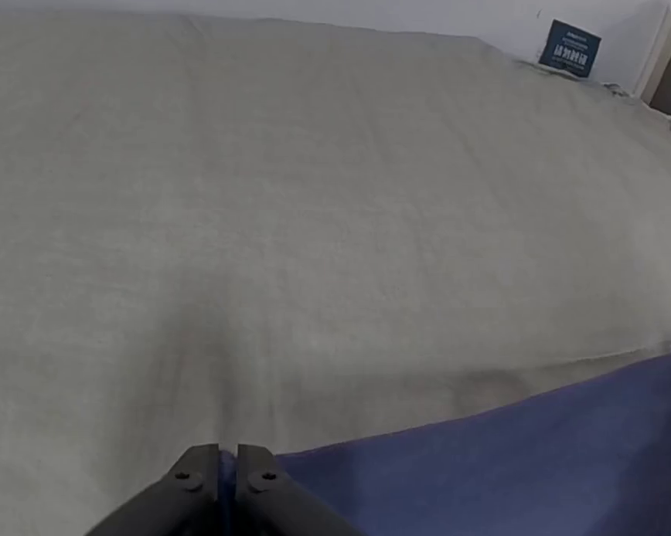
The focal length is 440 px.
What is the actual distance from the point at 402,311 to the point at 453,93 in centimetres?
45.4

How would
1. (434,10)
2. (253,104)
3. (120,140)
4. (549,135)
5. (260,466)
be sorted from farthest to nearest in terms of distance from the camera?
(434,10)
(549,135)
(253,104)
(120,140)
(260,466)

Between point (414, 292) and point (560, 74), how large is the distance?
91.5 cm

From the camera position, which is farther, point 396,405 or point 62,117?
point 62,117

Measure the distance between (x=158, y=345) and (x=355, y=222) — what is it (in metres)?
0.198

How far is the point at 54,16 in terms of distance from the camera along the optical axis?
622 millimetres

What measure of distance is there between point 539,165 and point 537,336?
0.290 metres

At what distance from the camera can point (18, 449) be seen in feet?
0.624

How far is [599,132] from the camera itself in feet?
2.305

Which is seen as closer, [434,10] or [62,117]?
[62,117]

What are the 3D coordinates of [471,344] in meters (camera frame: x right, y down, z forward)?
(0.105, 0.057, 0.325)

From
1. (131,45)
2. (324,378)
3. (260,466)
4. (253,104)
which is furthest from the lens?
(131,45)

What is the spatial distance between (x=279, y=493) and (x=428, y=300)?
27.0cm

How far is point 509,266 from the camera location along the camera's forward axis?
1.292 ft

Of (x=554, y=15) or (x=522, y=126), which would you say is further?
(x=554, y=15)

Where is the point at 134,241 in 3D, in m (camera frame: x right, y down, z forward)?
(-0.151, -0.020, 0.306)

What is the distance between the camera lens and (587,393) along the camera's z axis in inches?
9.93

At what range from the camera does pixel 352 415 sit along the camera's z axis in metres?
0.266

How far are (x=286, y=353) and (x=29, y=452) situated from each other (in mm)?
172

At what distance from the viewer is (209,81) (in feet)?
1.660

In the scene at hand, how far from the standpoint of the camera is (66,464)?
0.642 ft

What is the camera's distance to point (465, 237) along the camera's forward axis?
403mm

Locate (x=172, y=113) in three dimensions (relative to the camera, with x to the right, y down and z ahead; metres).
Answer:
(-0.174, -0.172, 0.436)
